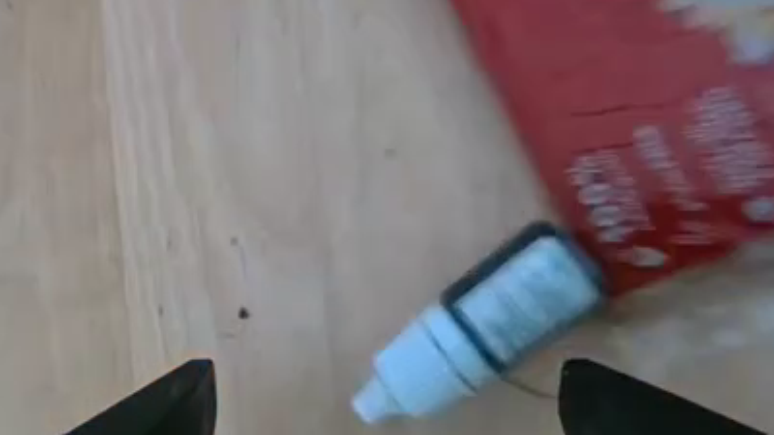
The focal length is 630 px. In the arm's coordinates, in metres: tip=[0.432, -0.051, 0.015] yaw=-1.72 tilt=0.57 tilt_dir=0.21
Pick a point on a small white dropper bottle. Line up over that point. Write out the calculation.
Small white dropper bottle: at (480, 321)
Where the gripper would land: (389, 380)
Error right in the picture ≈ 0.017 m
Error up in the picture ≈ 0.010 m
Picture right, in the arm's axes = (cos(yaw), sin(yaw)) = (cos(-1.72), sin(-1.72)) = (-0.149, -0.989)
Picture up, in the arm's axes = (-sin(yaw), cos(yaw)) = (0.989, -0.149)
Move = error right × picture right + error up × picture up = 0.017 × (-0.149, -0.989) + 0.010 × (0.989, -0.149) = (0.007, -0.018) m
Target = tip + move = (0.432, -0.051) + (0.007, -0.018) = (0.439, -0.069) m
Length of the move = √(0.007² + (-0.018)²) = 0.019 m
Already lined up (within 0.02 m)? 0.019 < 0.02, so yes
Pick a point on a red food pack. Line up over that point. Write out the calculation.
Red food pack: at (691, 74)
Where the gripper would land: (389, 380)
Error right in the picture ≈ 0.053 m
Error up in the picture ≈ 0.049 m
Picture right, in the arm's axes = (cos(yaw), sin(yaw)) = (cos(-1.72), sin(-1.72)) = (-0.149, -0.989)
Picture up, in the arm's axes = (-sin(yaw), cos(yaw)) = (0.989, -0.149)
Move = error right × picture right + error up × picture up = 0.053 × (-0.149, -0.989) + 0.049 × (0.989, -0.149) = (0.041, -0.060) m
Target = tip + move = (0.432, -0.051) + (0.041, -0.060) = (0.473, -0.111) m
Length of the move = √(0.041² + (-0.060)²) = 0.073 m
Already lined up (within 0.02 m)? 0.073 ≥ 0.02, so no
